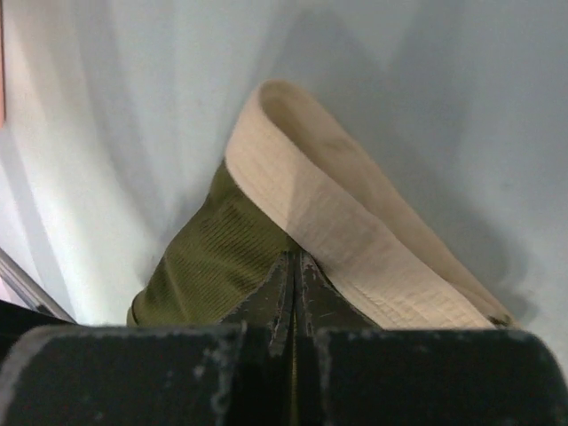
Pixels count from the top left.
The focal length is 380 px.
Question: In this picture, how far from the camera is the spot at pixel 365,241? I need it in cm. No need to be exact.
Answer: 13

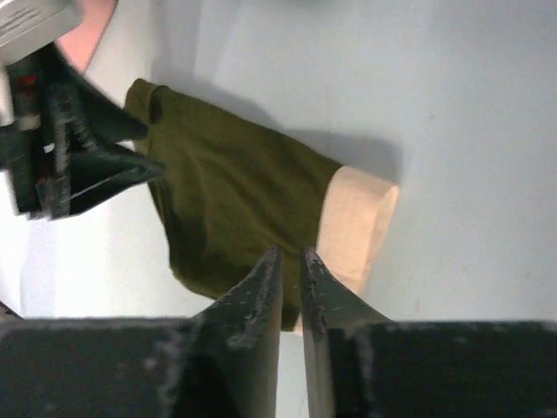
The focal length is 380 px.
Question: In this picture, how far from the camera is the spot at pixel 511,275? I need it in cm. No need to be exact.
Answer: 20

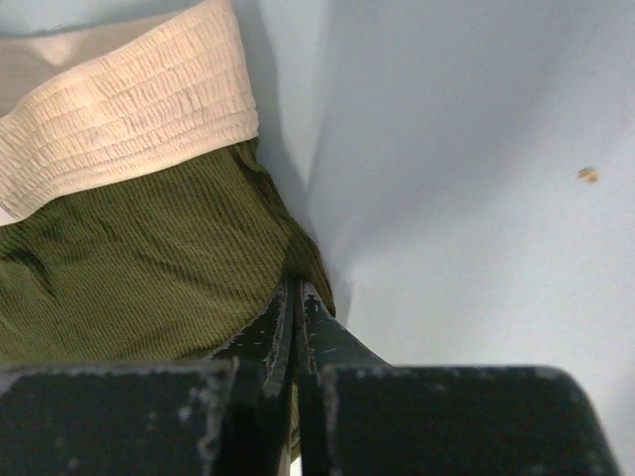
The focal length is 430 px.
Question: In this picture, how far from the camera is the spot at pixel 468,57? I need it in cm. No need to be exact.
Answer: 11

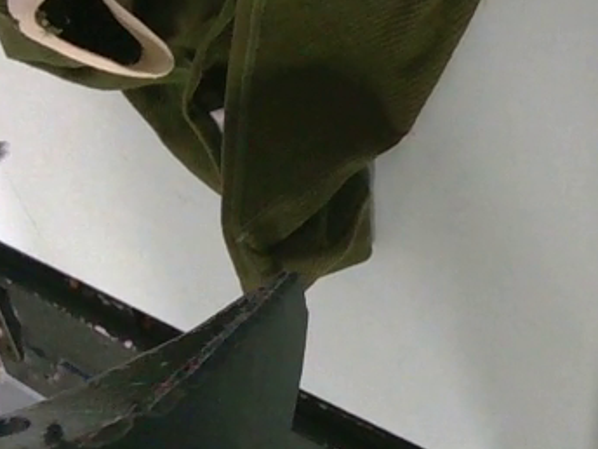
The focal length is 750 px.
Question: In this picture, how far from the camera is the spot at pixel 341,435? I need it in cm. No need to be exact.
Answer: 42

